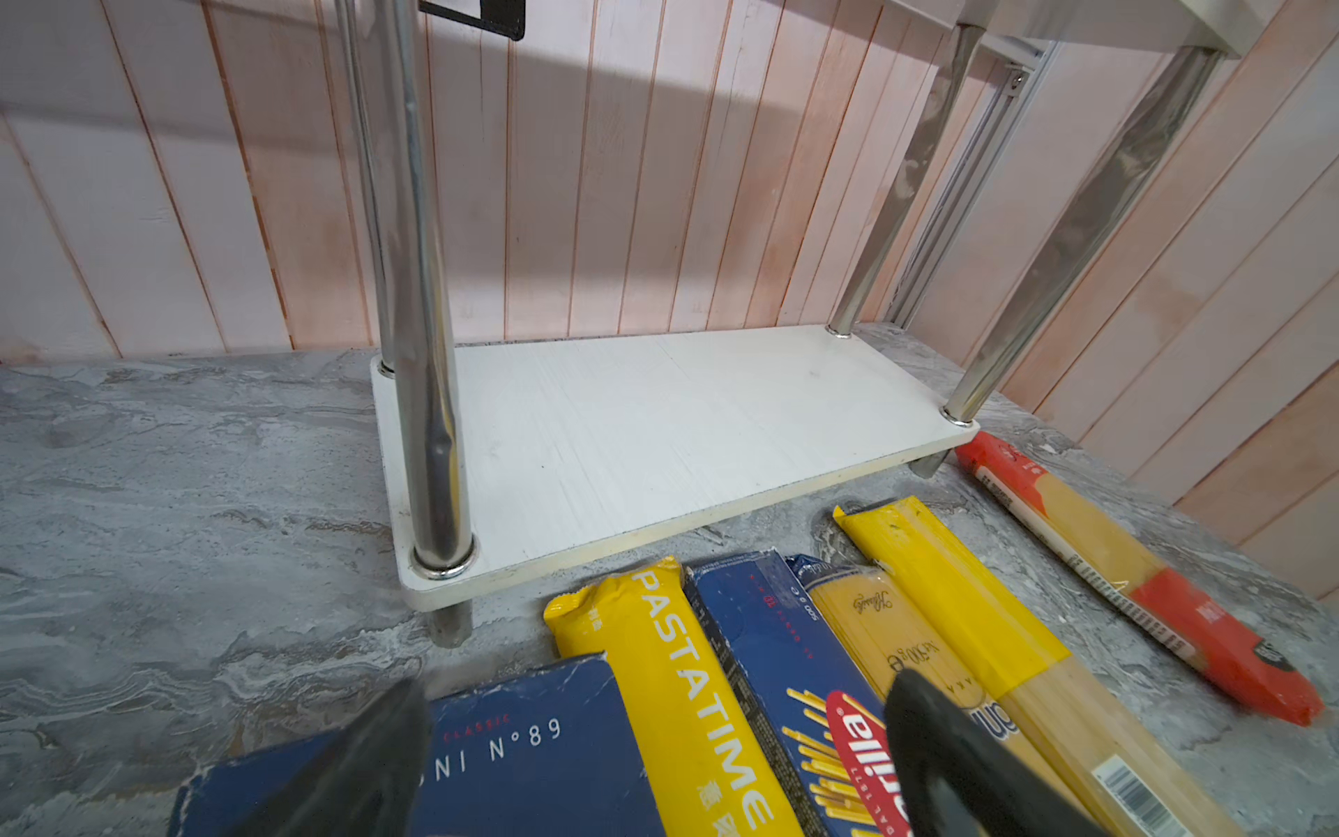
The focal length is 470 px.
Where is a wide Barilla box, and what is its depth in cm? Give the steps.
Pixel: (811, 704)
Edge pixels: (750, 724), (858, 670)
Span in pixels = sqrt((858 - 750)^2 + (724 - 670)^2) = 121 px
True span: about 6.7 cm
Distance = focal length * true span / span in pixels = 470 * 6.7 / 121 = 26.0 cm
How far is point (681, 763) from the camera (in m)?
0.210
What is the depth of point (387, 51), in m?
0.119
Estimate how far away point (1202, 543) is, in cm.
51.0
